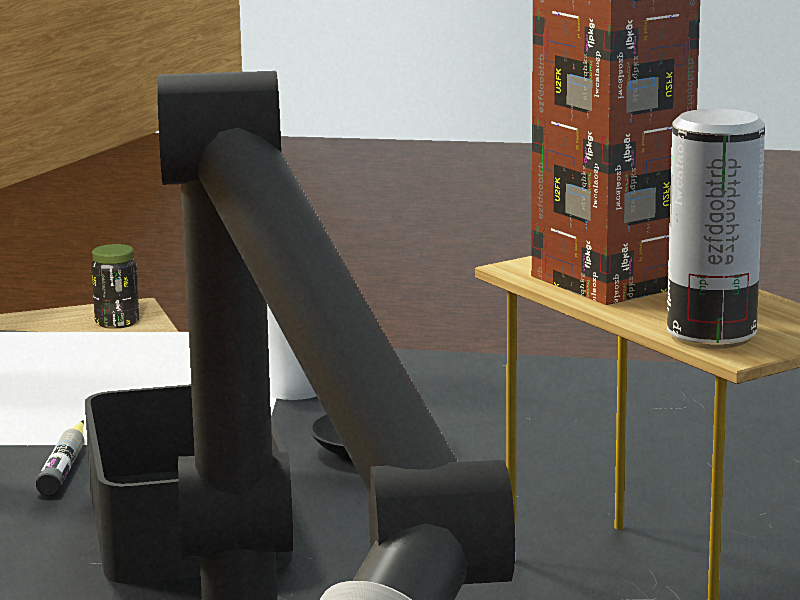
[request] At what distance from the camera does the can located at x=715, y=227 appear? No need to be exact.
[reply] 1.1 m
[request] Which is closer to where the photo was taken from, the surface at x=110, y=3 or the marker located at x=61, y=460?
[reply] the marker located at x=61, y=460
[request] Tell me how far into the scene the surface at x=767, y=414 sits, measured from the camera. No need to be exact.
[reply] 1.7 m
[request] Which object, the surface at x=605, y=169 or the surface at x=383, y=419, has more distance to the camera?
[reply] the surface at x=605, y=169
